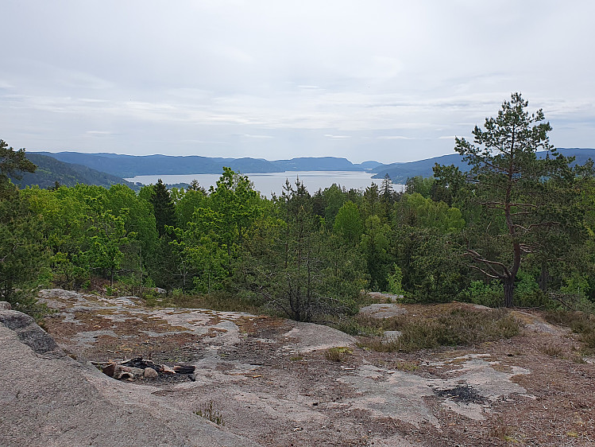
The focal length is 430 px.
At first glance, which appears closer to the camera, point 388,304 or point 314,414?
point 314,414

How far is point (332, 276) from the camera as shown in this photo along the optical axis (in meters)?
14.3

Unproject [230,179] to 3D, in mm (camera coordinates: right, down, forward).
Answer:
(-3861, -2559, 25015)

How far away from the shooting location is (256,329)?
43.2 ft

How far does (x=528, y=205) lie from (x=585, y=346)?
7.38m

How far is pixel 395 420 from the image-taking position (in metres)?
6.24

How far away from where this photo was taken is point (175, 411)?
5674 mm

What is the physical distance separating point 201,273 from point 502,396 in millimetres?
21242

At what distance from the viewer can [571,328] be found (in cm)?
1373

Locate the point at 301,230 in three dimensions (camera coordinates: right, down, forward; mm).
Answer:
(143, 230, 14455)

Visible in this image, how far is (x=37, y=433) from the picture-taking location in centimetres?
466

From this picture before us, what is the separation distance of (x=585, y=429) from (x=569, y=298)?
1476cm

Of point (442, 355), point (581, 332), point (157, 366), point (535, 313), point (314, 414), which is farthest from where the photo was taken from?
point (535, 313)

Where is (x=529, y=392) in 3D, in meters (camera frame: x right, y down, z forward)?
(4.07, 2.96, 7.40)

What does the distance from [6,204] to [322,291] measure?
9509 millimetres

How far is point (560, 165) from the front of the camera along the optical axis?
1632cm

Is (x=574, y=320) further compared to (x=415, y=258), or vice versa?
(x=415, y=258)

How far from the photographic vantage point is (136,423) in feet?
16.5

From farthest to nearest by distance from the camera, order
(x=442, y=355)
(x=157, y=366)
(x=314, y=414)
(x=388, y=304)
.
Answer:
(x=388, y=304)
(x=442, y=355)
(x=157, y=366)
(x=314, y=414)

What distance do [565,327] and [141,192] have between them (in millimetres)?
47876

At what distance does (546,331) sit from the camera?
534 inches

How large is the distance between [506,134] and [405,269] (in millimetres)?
16715

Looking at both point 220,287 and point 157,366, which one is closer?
point 157,366
